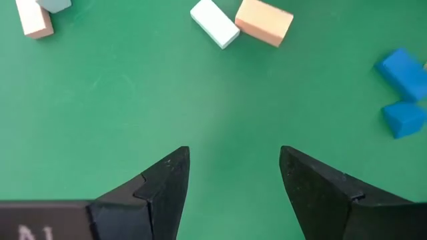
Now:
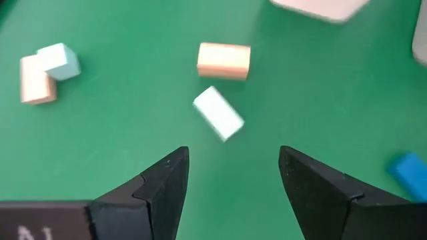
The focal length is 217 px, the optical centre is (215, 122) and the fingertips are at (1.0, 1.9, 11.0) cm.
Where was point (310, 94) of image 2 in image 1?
out of view
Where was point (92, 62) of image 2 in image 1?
out of view
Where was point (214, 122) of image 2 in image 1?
[211, 31]
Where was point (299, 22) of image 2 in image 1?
out of view
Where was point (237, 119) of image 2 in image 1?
[232, 26]
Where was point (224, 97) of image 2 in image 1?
[217, 6]
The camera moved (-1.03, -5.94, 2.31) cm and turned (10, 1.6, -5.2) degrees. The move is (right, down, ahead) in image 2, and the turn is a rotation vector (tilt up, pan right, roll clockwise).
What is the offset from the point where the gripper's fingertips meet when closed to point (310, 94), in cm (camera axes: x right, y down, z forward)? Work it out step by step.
Match in image 1: out of view, so can't triangulate
Estimated depth ≈ 27.8 cm
Right of the camera = (x − centre x) × depth / focal length = (310 − 215) × 27.8 / 217 = 12.2 cm
Down from the camera = (y − centre y) × depth / focal length = (94 − 122) × 27.8 / 217 = -3.6 cm
From the fingertips = (right, down, depth) − fingertips = (12.2, -3.6, 27.8) − (1.0, 1.9, 11.0) = (11.2, -5.5, 16.8) cm
Would the fingertips close on that exact spot? no
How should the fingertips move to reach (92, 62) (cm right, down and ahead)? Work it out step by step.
Match in image 1: out of view, so can't triangulate
Estimated depth ≈ 28.7 cm
Right of the camera ≈ -16.5 cm
Down from the camera ≈ -8.0 cm
From the fingertips = (right, down, depth) − fingertips = (-16.5, -8.0, 28.7) − (1.0, 1.9, 11.0) = (-17.5, -9.9, 17.7) cm
Would the fingertips close on that exact spot? no
